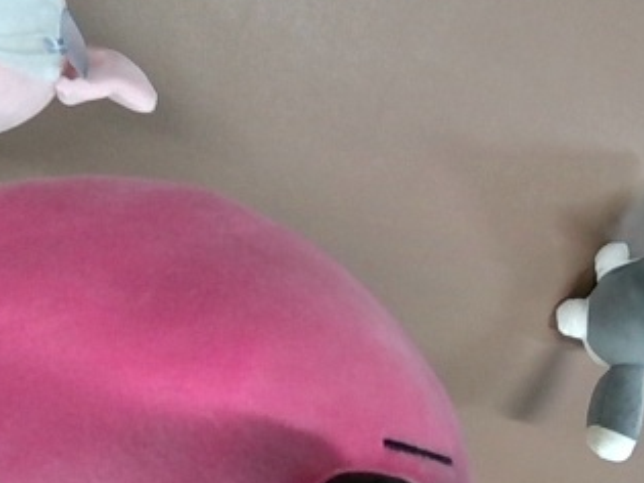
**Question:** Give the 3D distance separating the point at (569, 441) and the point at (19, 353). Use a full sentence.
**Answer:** The distance separating the point at (569, 441) and the point at (19, 353) is roughly 78.6 cm.

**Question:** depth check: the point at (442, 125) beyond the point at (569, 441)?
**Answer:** nope

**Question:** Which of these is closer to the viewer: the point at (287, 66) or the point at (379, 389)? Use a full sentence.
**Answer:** Of the point at (287, 66) and the point at (379, 389), the one in front from the camera's view is the point at (379, 389).

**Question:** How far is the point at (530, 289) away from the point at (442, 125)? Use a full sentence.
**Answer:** Between the point at (530, 289) and the point at (442, 125), the distance is 20.5 cm.

